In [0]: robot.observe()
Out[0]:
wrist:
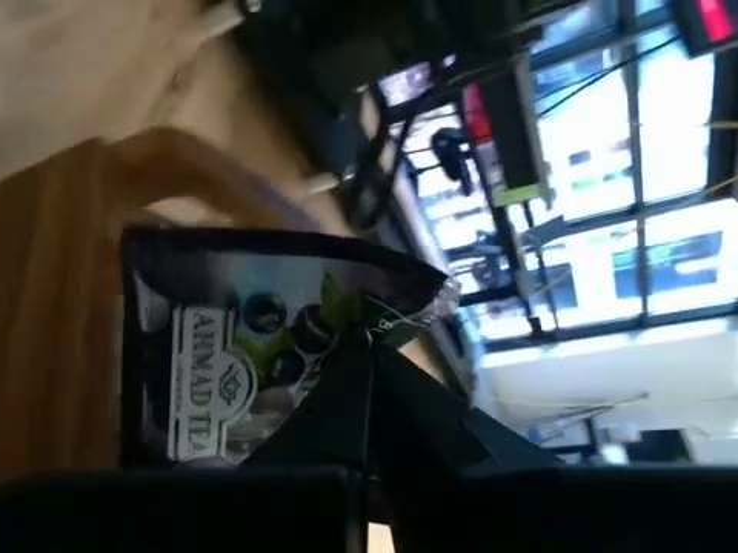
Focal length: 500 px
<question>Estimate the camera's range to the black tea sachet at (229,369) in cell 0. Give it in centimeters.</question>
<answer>10.7</answer>
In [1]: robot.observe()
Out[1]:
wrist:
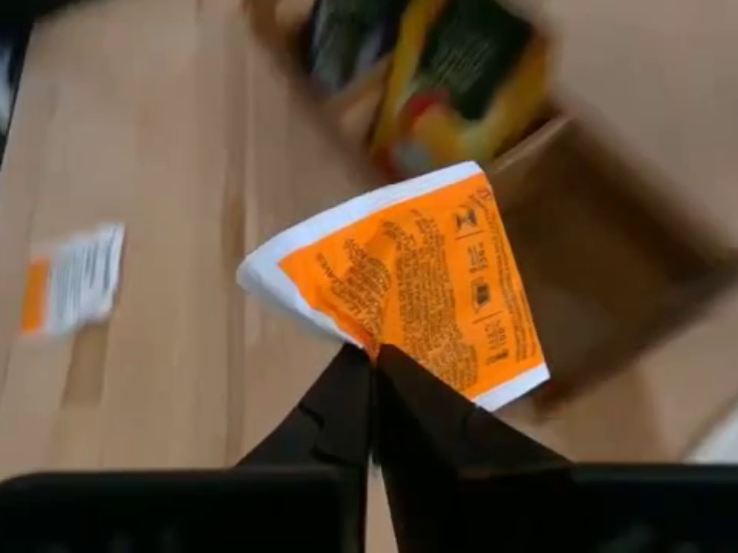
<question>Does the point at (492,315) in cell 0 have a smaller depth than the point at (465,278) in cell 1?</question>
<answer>no</answer>
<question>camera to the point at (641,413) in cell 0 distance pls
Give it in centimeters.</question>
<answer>477.3</answer>
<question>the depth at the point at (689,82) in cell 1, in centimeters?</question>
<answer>23.2</answer>
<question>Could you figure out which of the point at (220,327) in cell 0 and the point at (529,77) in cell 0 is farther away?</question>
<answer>point at (529,77) in cell 0</answer>
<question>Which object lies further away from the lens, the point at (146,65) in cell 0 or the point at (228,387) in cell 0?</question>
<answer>point at (146,65) in cell 0</answer>
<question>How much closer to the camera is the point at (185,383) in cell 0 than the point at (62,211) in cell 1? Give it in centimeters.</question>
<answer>23.2</answer>
